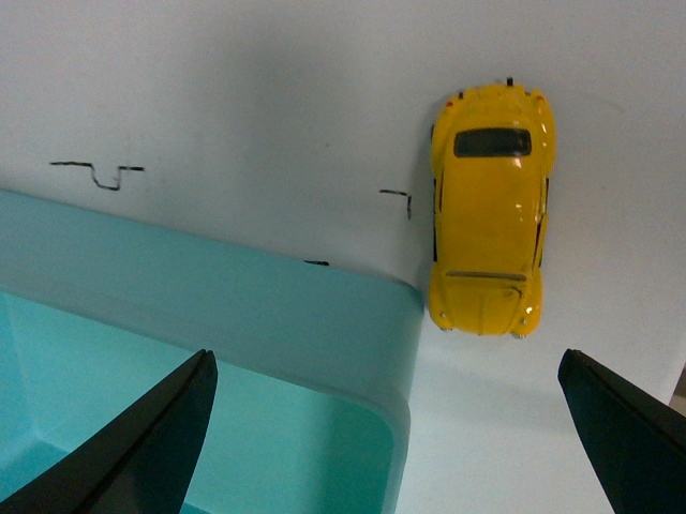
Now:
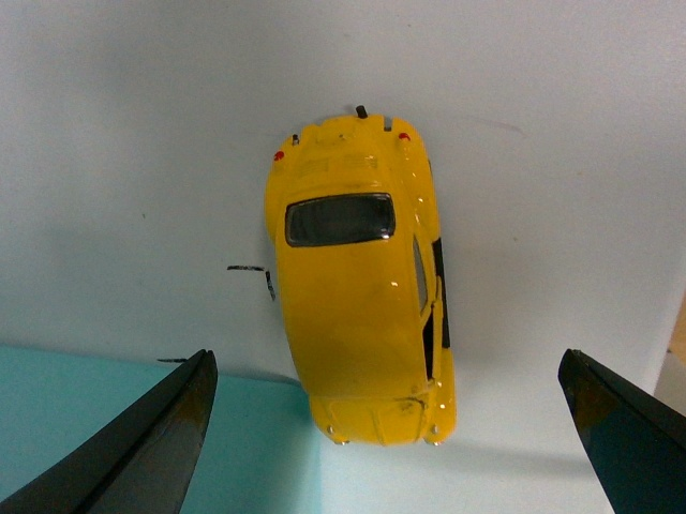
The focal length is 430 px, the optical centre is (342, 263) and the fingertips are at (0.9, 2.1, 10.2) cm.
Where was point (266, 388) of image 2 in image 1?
[390, 284]
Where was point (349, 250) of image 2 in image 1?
[497, 162]
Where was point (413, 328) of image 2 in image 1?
[532, 219]
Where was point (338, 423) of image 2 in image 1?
[452, 306]
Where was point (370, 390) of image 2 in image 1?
[493, 264]
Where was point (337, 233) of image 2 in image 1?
[490, 151]
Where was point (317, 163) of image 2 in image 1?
[480, 108]
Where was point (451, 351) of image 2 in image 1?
[540, 273]
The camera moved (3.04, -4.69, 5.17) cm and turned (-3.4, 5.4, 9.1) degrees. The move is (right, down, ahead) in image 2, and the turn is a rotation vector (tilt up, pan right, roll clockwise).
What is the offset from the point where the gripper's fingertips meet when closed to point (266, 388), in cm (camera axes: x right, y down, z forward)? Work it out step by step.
Match in image 1: (390, 284)
Lens distortion: small
Corrected for the turn = (390, 284) rotated by (3.4, -5.4, -9.1) degrees = (350, 254)
Disparity in y = 254 − 388 = -134 px
Pixels from centre = 254 − 263 = -9 px
Depth = (focal length × move down − pixels from centre × move ahead) ÷ disparity = (430 × (-4.69) − (-9) × 5.17) ÷ (-134) = (-2016.7 − (-46.53)) ÷ (-134) = -1970.17 ÷ (-134) = 14.7 cm
Right of the camera = (x − centre x) × depth ÷ focal length = (266 − 342) × 14.7 ÷ 430 = -2.6 cm
Down from the camera = (y − centre y) × depth ÷ focal length = (388 − 263) × 14.7 ÷ 430 = 4.3 cm
Offset = (right, down, depth) − fingertips = (-2.6, 4.3, 14.7) − (0.9, 2.1, 10.2) = (-3.5, 2.2, 4.5) cm
Would the fingertips close on that exact spot? no
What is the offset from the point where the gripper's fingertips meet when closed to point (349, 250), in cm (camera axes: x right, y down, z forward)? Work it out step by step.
Match in image 1: (497, 162)
Lens distortion: small
Corrected for the turn = (497, 162) rotated by (3.4, -5.4, -9.1) degrees = (435, 118)
Disparity in y = 118 − 250 = -132 px
Pixels from centre = 118 − 263 = -145 px
Depth = (focal length × move down − pixels from centre × move ahead) ÷ disparity = (430 × (-4.69) − (-145) × 5.17) ÷ (-132) = (-2016.7 − (-749.65)) ÷ (-132) = -1267.05 ÷ (-132) = 9.6 cm
Right of the camera = (x − centre x) × depth ÷ focal length = (349 − 342) × 9.6 ÷ 430 = 0.2 cm
Down from the camera = (y − centre y) × depth ÷ focal length = (250 − 263) × 9.6 ÷ 430 = -0.3 cm
Offset = (right, down, depth) − fingertips = (0.2, -0.3, 9.6) − (0.9, 2.1, 10.2) = (-0.7, -2.4, -0.6) cm
Would the fingertips close on that exact spot? no
